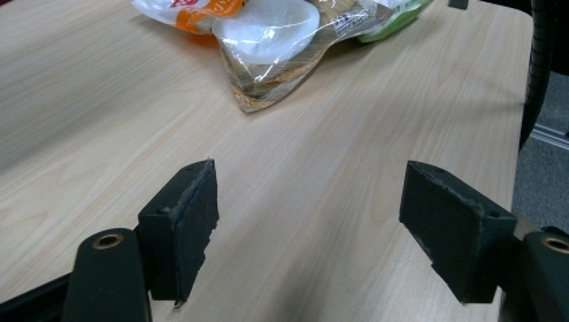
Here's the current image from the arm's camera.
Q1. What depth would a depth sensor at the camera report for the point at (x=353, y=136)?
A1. 0.213m

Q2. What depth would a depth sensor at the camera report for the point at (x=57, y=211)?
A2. 0.171m

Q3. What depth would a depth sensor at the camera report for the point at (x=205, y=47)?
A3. 0.278m

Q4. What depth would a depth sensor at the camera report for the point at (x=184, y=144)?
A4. 0.205m

